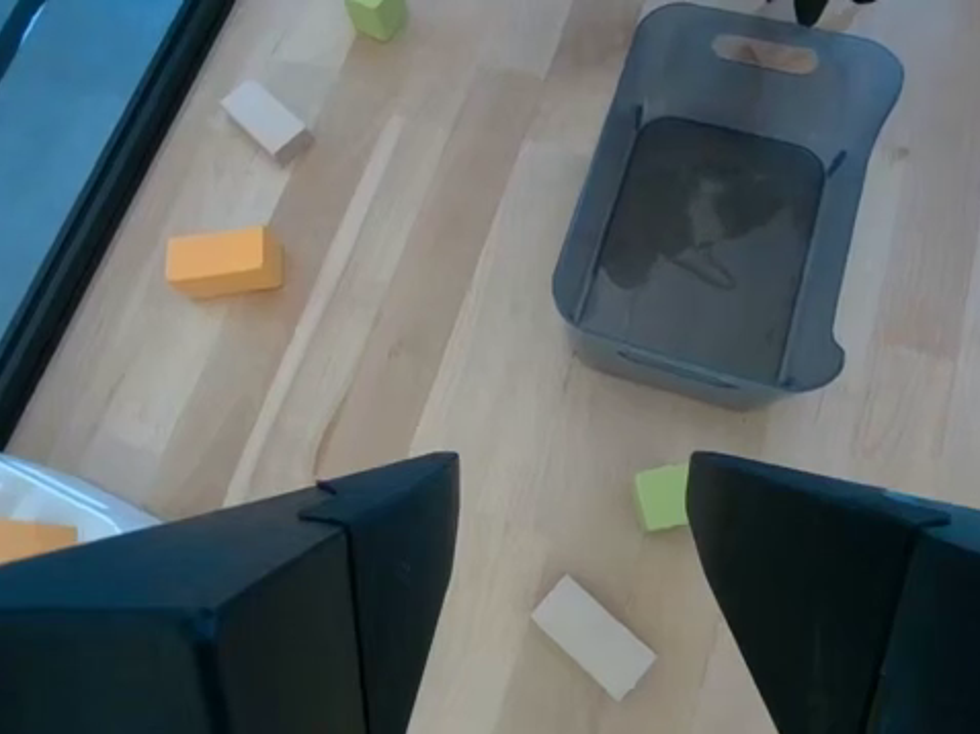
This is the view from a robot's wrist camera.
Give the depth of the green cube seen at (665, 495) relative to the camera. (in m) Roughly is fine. 0.34 m
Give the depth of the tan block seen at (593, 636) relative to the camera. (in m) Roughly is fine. 0.34 m
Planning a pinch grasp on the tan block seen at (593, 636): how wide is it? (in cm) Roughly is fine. 3 cm
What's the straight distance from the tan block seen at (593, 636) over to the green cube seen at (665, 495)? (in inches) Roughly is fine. 3 in
